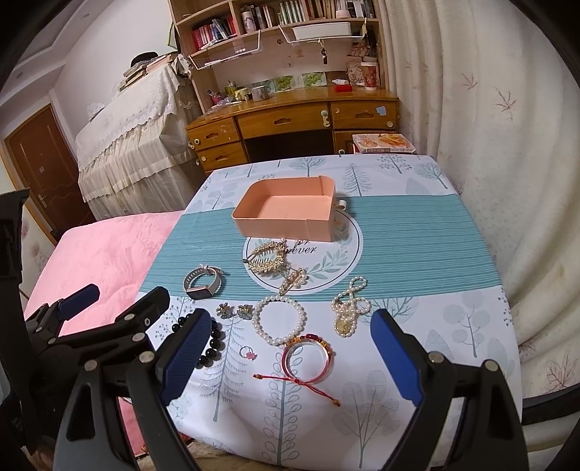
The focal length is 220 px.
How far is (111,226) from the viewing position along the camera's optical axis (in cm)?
87.1

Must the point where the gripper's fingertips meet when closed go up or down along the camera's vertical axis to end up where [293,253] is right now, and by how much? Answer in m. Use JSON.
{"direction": "up", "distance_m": 0.031}

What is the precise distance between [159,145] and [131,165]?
1.134 feet

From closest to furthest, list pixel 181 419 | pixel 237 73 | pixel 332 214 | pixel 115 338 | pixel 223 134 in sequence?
pixel 115 338
pixel 181 419
pixel 332 214
pixel 223 134
pixel 237 73

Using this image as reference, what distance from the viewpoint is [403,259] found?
314 mm

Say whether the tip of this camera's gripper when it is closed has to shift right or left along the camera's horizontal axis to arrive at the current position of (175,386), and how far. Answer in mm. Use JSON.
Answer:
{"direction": "left", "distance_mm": 46}

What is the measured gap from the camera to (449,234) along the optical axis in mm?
322

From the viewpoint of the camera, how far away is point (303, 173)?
0.528 metres

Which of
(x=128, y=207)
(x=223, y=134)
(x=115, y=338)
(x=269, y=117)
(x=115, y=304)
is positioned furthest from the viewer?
(x=128, y=207)

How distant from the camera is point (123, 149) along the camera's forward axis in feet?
3.724

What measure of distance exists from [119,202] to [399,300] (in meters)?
2.055

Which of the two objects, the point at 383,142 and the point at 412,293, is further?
the point at 383,142

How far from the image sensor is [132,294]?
1.814ft

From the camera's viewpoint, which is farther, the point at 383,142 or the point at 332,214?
the point at 383,142

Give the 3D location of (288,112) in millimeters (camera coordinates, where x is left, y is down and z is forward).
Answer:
(13, -694, 971)

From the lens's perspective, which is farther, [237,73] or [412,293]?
[237,73]

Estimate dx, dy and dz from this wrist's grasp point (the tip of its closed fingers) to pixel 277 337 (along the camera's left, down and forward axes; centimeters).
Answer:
(1.9, 7.9, 14.6)

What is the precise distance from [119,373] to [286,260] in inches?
12.07

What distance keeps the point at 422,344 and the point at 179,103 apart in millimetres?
1610

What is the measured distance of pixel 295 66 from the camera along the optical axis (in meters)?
1.142

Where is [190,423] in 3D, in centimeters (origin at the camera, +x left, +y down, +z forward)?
(13.3, 23.1, 20.4)

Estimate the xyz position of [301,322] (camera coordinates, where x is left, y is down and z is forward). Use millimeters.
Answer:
(-14, 96, 280)

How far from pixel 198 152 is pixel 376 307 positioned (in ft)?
4.457

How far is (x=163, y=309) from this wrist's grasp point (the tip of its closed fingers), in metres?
0.094

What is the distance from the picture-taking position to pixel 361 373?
0.222 m

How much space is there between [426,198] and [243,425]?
50.6 cm

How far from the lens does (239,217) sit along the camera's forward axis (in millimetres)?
408
